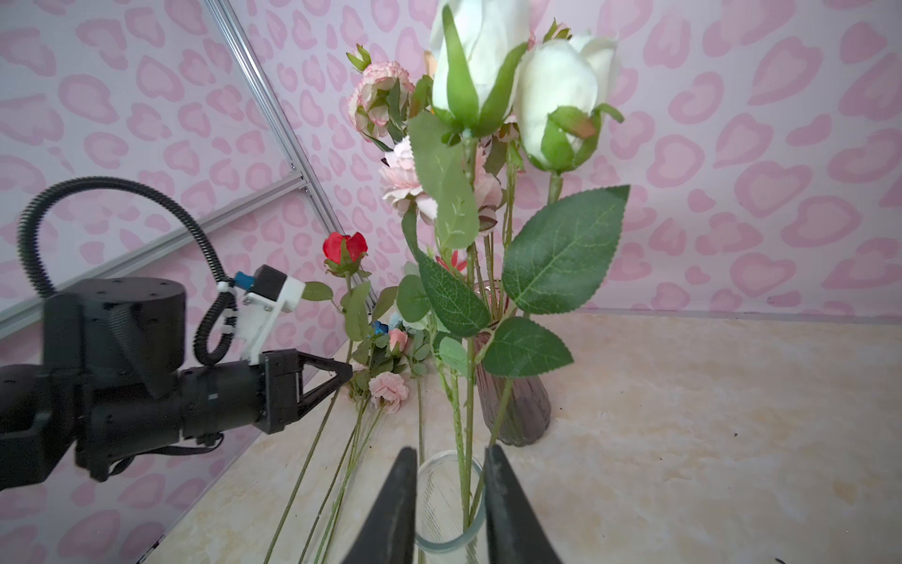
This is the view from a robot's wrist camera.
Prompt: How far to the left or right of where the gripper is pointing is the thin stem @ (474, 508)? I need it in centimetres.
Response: Right 2.1 centimetres

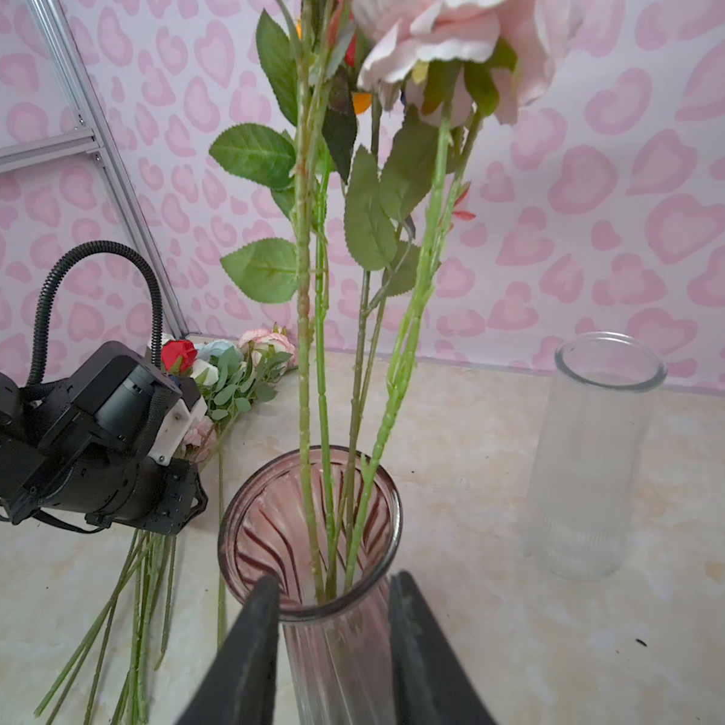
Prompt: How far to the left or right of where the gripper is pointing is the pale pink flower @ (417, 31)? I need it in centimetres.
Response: Right 2.9 centimetres

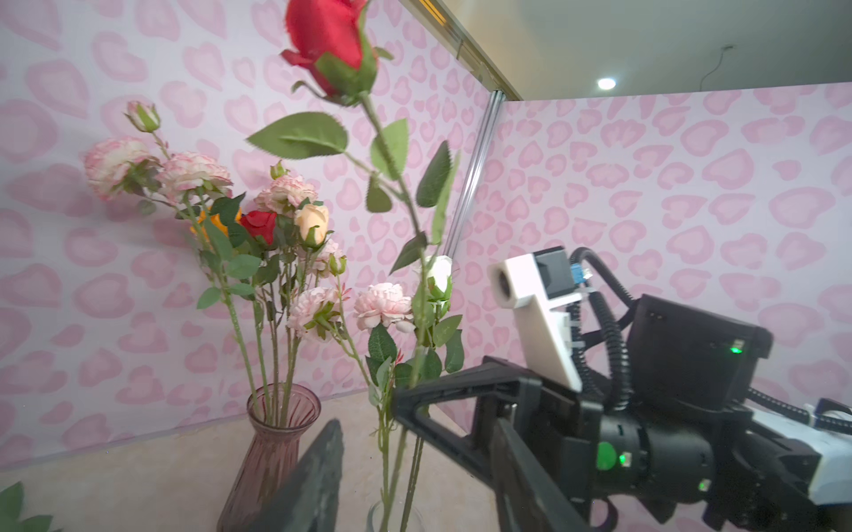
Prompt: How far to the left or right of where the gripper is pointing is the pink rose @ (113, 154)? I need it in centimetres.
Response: Left 32.8 centimetres

